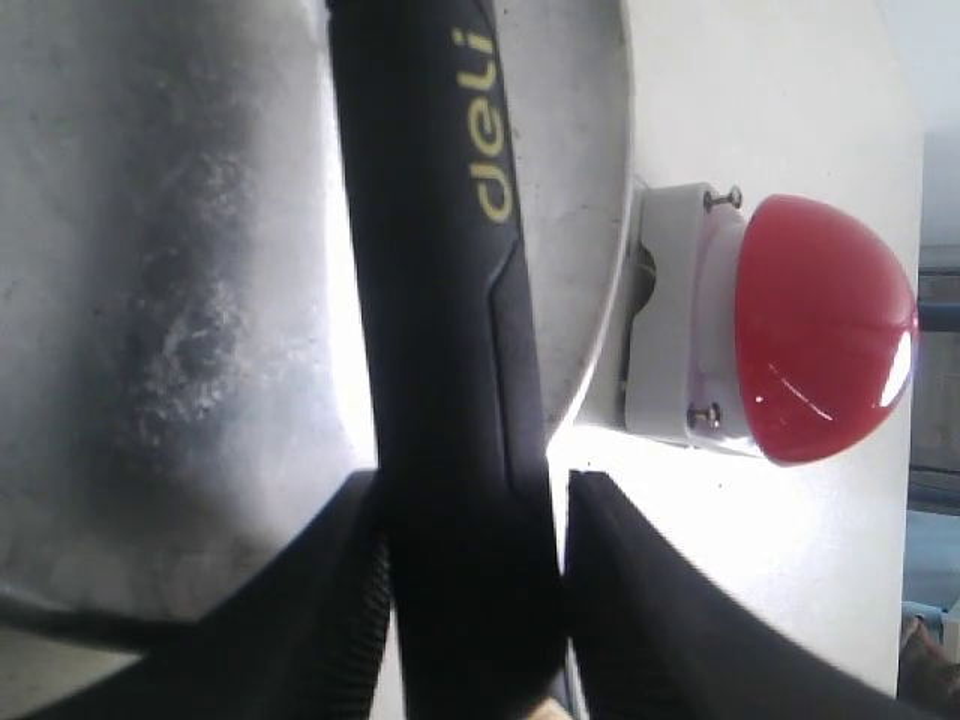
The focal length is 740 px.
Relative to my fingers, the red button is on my right.
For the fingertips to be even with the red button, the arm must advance 10.8 centimeters.
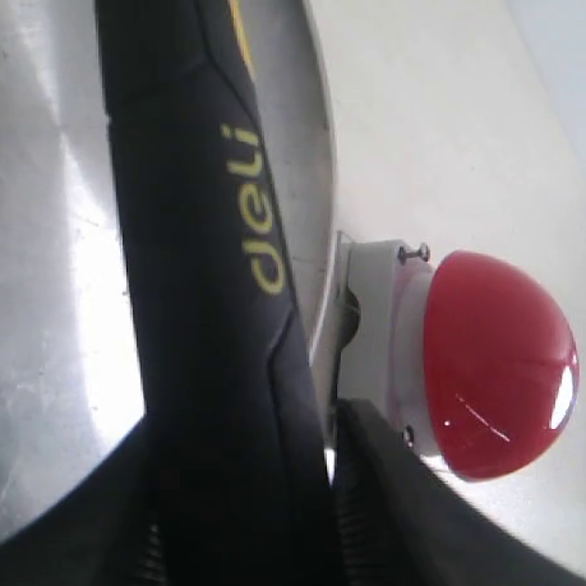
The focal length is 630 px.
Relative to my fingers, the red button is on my right.
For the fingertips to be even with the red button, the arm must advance 9.6 centimeters.
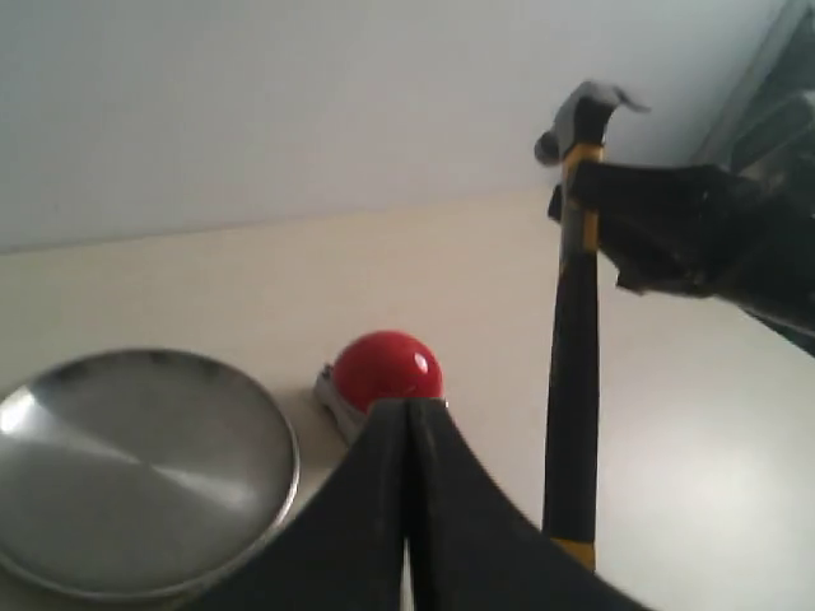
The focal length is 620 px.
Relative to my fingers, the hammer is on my right.
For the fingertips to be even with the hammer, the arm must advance 26.1 centimeters.
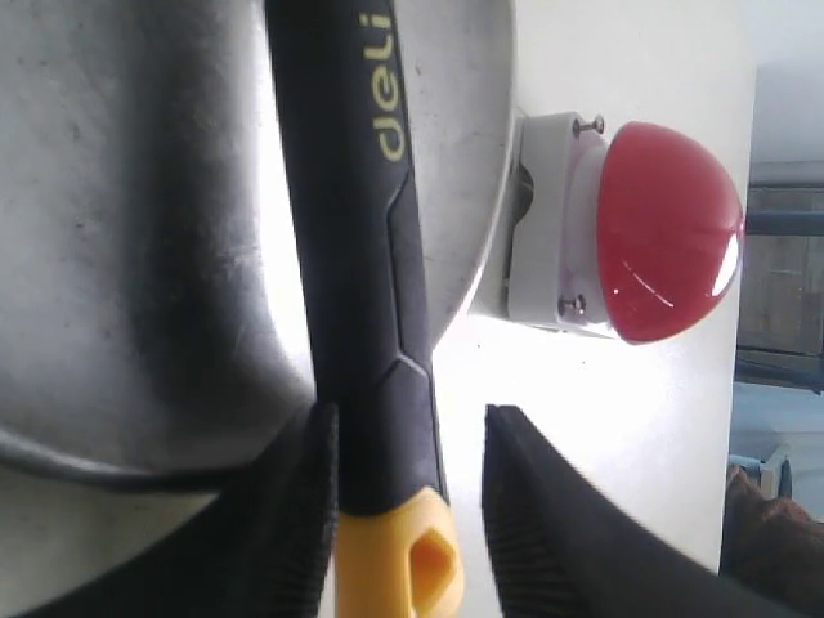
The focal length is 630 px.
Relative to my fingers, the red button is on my right.
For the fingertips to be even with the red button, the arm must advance 12.3 centimeters.
